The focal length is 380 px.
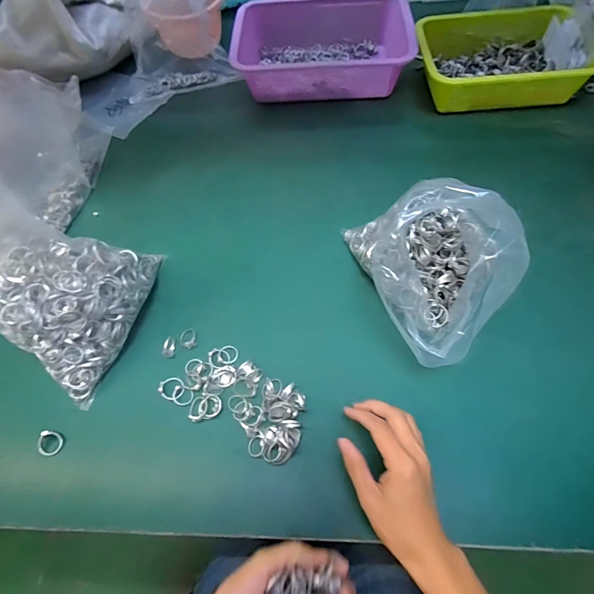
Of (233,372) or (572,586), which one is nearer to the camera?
(233,372)

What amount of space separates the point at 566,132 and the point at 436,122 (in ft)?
0.641

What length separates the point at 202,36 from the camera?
28.17 inches

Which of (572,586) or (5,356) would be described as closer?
(5,356)

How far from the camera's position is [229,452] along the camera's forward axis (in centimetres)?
39.9

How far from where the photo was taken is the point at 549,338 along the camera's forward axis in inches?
18.94

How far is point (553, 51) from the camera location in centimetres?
65.4

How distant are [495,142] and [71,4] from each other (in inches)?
30.17

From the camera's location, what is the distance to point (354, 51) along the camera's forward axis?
0.750 m

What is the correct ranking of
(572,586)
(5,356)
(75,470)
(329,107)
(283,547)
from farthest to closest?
(572,586), (329,107), (5,356), (75,470), (283,547)

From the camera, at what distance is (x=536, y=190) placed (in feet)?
1.843

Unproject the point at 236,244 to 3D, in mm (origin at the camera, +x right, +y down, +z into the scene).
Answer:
(-90, -76, 563)

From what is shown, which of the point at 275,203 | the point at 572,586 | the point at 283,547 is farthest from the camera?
the point at 572,586

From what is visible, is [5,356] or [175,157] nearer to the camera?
[5,356]

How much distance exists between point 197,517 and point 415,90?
732 millimetres

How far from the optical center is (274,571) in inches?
11.35

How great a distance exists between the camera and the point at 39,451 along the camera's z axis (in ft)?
1.320

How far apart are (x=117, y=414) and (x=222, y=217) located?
1.026 ft

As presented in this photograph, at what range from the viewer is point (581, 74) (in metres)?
0.596

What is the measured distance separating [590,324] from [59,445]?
630mm

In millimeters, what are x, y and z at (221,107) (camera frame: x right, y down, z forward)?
(-139, -345, 706)

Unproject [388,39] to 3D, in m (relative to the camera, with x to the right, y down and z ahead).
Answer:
(0.171, -0.481, 0.728)

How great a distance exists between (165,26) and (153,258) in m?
0.495
